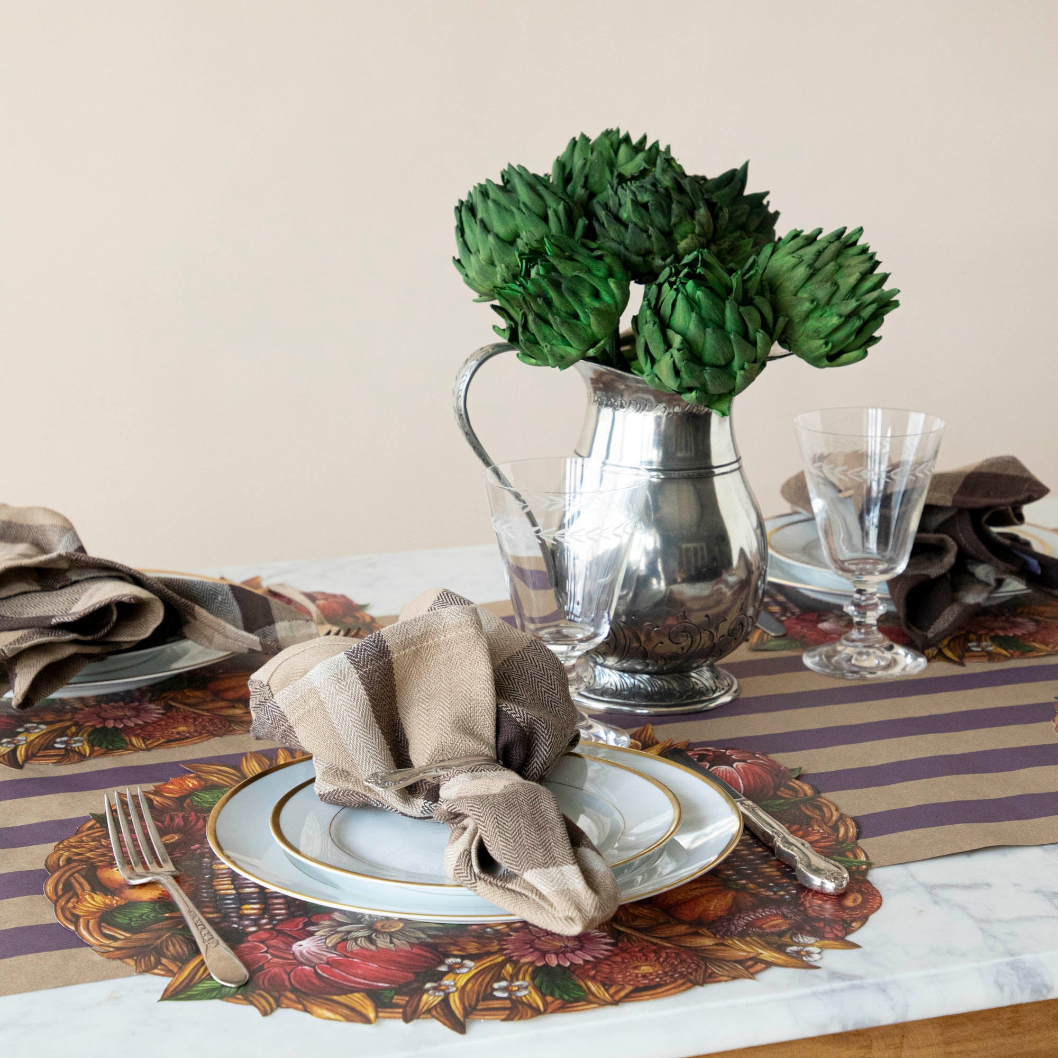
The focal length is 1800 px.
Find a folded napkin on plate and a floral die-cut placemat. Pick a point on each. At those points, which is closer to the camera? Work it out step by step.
Folded napkin on plate: pixel (446, 719), depth ≈ 94.2 cm
Floral die-cut placemat: pixel (464, 957), depth ≈ 85.2 cm
Compare the depths: 85.2 < 94.2
Closer: floral die-cut placemat
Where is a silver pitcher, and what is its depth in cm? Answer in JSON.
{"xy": [668, 545], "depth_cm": 113.8}
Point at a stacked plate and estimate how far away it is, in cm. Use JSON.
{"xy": [407, 853], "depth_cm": 90.9}
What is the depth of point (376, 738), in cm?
93.2
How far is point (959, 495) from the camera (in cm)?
134.0
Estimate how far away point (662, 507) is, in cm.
114.0
